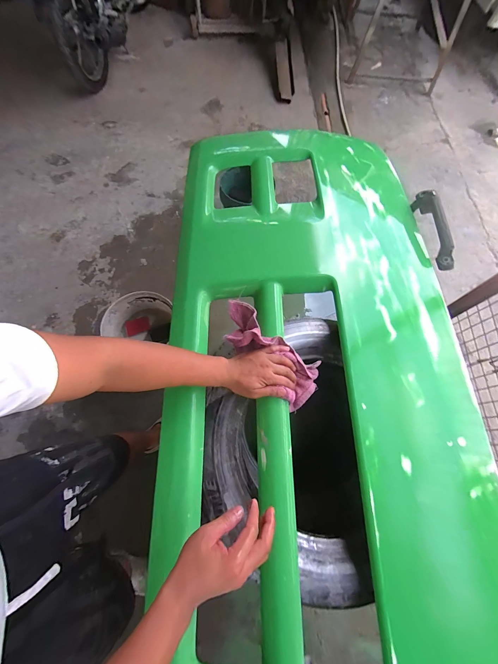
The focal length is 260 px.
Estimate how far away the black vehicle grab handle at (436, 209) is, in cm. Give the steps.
Edge pixels: (418, 192), (453, 269)
True span ≈ 23.7 cm
Span in pixels = sqrt((453 - 418)^2 + (269 - 192)^2) = 85 px
Distance = focal length * true span / span in pixels = 260 * 23.7 / 85 = 72.5 cm
